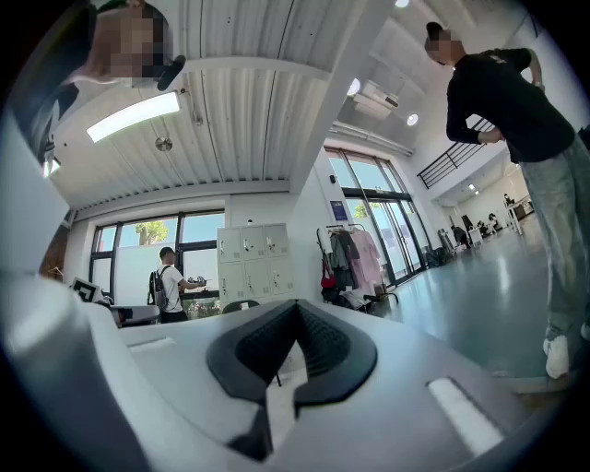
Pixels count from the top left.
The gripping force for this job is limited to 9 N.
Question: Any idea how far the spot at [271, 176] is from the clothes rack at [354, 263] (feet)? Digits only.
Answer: 6.8

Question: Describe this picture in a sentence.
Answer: A fisheye view past a gripper's dark jaws shows a bright indoor space with a few people, lockers, a rack of clothes and large windows.

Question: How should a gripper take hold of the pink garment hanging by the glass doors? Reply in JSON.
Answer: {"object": "pink garment", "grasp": "pinch a fold of the fabric near the top", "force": "gentle", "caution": "lift it clear of the rail without pulling the rack over"}

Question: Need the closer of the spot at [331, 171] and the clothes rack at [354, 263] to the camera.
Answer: clothes rack at [354, 263]

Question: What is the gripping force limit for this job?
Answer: The gripping force limit is 9 N.

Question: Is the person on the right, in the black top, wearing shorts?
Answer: No, that person is wearing long trousers.

